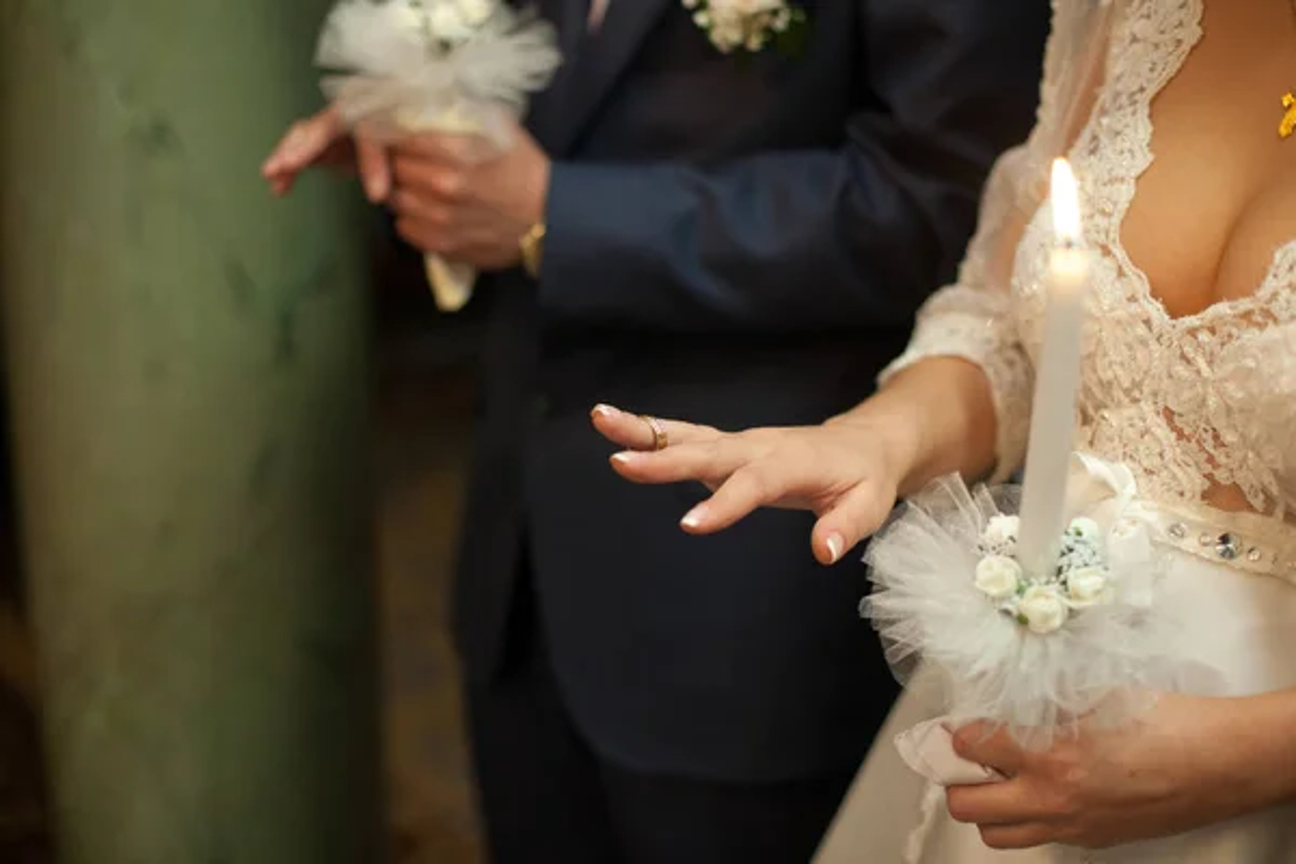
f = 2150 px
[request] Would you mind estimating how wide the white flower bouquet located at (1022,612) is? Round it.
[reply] roughly 17 centimeters
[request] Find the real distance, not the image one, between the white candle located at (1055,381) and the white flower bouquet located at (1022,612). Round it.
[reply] roughly 12 centimeters
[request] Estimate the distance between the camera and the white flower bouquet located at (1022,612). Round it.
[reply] roughly 100 centimeters
